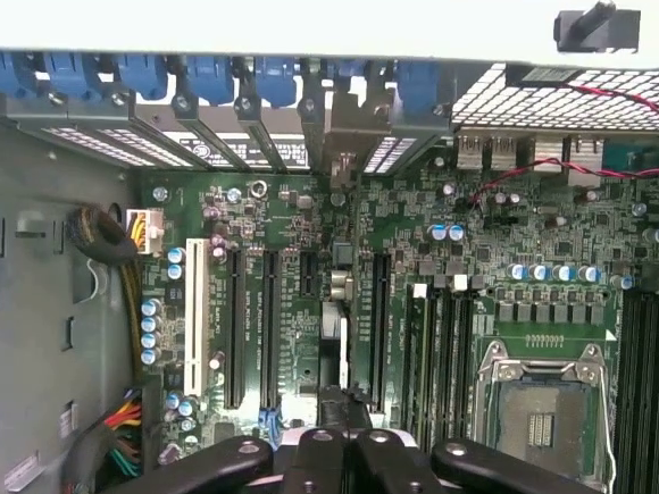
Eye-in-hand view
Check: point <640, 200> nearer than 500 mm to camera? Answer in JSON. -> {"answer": true}
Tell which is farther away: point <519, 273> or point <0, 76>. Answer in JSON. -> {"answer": "point <519, 273>"}
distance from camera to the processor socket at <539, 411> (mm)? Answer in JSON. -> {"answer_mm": 254}
